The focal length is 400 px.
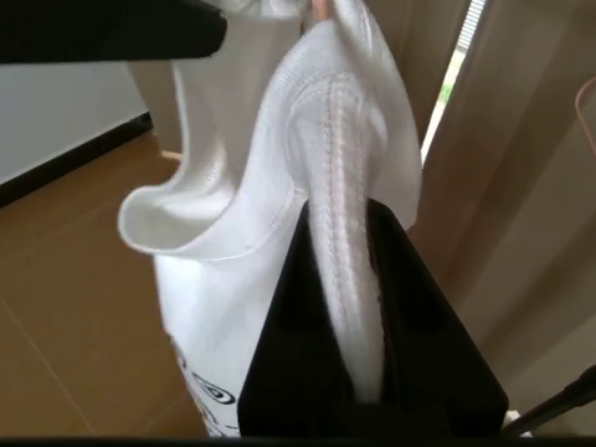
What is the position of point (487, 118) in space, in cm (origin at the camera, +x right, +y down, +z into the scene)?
(32.2, -17.8, 66.3)

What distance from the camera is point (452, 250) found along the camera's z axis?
949mm

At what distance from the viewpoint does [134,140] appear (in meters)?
1.997

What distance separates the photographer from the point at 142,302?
1431mm

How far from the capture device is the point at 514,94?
612 mm

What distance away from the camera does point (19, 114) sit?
1.509m

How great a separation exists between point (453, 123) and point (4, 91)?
151.1 centimetres

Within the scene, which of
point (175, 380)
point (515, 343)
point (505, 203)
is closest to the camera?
point (505, 203)

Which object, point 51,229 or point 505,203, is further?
point 51,229

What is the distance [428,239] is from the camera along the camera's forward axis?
929mm

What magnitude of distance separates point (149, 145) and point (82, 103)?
0.368 meters

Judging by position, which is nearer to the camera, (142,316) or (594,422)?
(594,422)

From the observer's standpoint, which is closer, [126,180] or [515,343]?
[515,343]

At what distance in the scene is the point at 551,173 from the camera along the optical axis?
2.006 feet

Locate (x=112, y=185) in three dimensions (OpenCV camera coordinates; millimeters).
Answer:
(-812, -167, 1795)

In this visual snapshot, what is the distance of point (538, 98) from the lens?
0.588m

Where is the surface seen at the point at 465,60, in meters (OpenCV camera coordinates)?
(0.265, -0.259, 0.620)

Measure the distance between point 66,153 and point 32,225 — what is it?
33.0 cm

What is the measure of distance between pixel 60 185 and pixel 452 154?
1673 mm

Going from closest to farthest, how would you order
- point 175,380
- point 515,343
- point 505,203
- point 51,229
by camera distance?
point 505,203, point 515,343, point 175,380, point 51,229

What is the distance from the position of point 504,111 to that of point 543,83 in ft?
0.245

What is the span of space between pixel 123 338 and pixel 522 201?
1.238 meters

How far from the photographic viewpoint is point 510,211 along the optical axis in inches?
27.86
